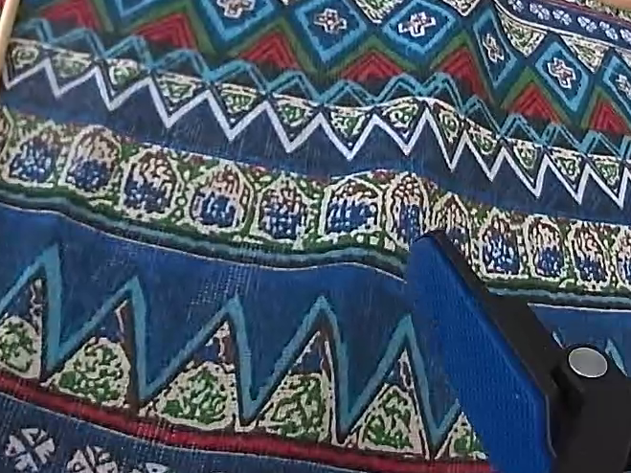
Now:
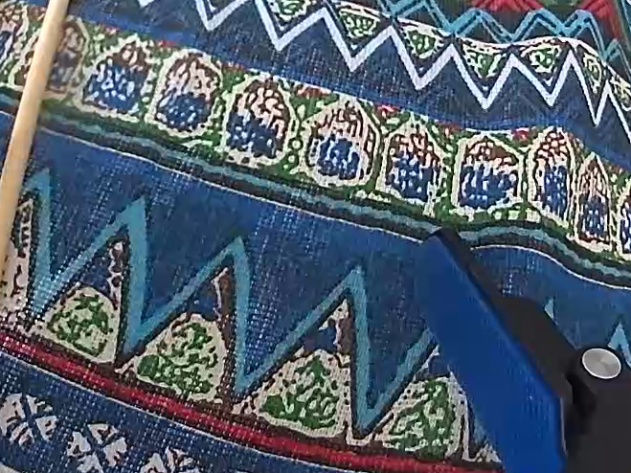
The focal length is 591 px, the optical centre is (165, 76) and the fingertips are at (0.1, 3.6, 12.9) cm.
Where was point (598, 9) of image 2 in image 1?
[458, 69]
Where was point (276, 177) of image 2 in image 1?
[165, 228]
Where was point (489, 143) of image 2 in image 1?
[352, 183]
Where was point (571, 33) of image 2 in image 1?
[428, 92]
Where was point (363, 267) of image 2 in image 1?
[240, 295]
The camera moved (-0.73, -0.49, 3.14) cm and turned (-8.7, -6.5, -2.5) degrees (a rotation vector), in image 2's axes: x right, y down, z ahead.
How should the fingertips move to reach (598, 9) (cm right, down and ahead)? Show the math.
In image 1: (458, 69)
Lens distortion: too large to triangulate
Depth ≈ 14.3 cm
Right of the camera ≈ 13.1 cm
Down from the camera ≈ -2.0 cm
From the fingertips = (right, down, depth) − fingertips = (13.1, -2.0, 14.3) − (0.1, 3.6, 12.9) = (13.0, -5.6, 1.4) cm
Would the fingertips close on that exact spot? no
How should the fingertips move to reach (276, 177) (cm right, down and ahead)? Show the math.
In image 1: (165, 228)
Lens distortion: small
Corrected for the turn = (165, 228) rotated by (8.7, 6.5, 2.5) degrees = (227, 137)
Shift in x = 227 − 276 = -49 px
Pixels from centre = 227 − 165 = 62 px
Depth = (focal length × move right − pixels from centre × move ahead) ÷ shift = (591 × (-0.73) − 62 × 3.14) ÷ (-49) = (-431.43 − 194.68) ÷ (-49) = -626.11 ÷ (-49) = 12.8 cm
Right of the camera = (x − centre x) × depth ÷ focal length = (276 − 165) × 12.8 ÷ 591 = 2.4 cm
Down from the camera = (y − centre y) × depth ÷ focal length = (177 − 76) × 12.8 ÷ 591 = 2.2 cm
From the fingertips = (right, down, depth) − fingertips = (2.4, 2.2, 12.8) − (0.1, 3.6, 12.9) = (2.3, -1.4, -0.1) cm
Would the fingertips close on that exact spot? maybe
